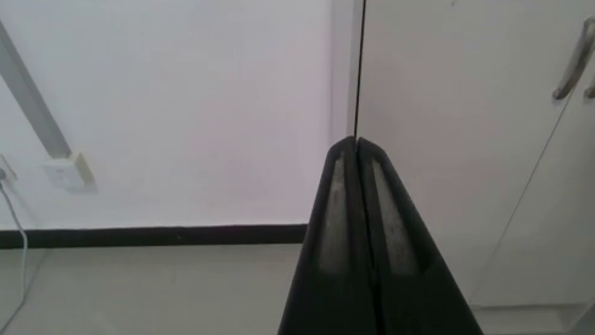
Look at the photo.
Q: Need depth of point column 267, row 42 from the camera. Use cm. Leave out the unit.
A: 60.4
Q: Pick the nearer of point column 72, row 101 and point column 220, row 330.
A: point column 72, row 101
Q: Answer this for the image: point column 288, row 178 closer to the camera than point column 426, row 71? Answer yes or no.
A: No.
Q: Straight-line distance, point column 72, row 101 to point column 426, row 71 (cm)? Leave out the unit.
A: 57.6
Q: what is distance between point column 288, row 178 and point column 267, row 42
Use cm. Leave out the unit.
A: 27.6
